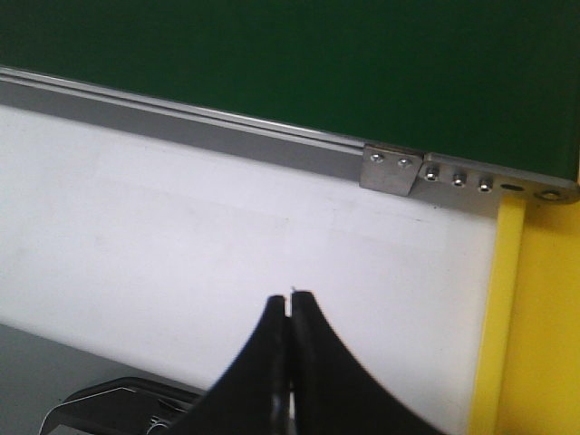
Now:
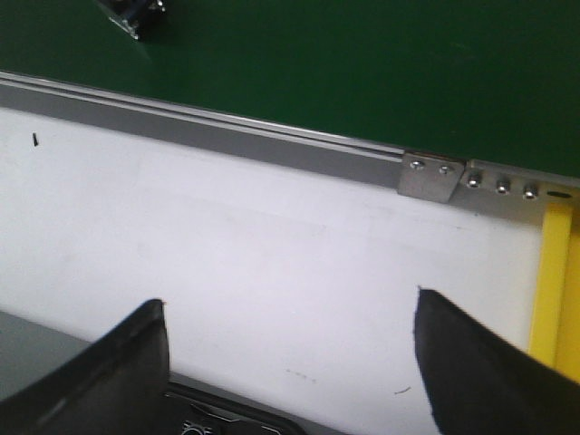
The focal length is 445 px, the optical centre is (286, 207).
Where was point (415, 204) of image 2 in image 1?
[377, 197]
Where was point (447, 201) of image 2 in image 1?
[407, 194]
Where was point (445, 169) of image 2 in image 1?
[404, 162]
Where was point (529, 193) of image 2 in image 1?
[484, 186]
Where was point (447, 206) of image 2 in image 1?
[407, 198]
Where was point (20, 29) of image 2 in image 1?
out of view
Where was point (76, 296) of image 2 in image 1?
[32, 291]
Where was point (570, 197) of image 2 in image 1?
[523, 189]
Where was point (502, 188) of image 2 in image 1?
[458, 180]
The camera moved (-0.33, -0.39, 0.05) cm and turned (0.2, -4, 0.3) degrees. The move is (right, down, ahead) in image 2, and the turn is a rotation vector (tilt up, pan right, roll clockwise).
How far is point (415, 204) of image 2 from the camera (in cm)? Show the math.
Match in image 1: (377, 197)
Lens distortion: small
Corrected for the turn = (377, 197) rotated by (-0.2, 4, -0.3) degrees = (410, 198)
Parallax in y = 198 - 204 = -6 px, too small to triangulate
Depth ≈ 30.8 cm
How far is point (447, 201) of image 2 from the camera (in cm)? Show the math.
Match in image 1: (407, 194)
Lens distortion: small
Corrected for the turn = (407, 194) rotated by (-0.2, 4, -0.3) degrees = (441, 195)
Parallax in x = 441 - 447 = -6 px, too small to triangulate
Depth ≈ 29.6 cm
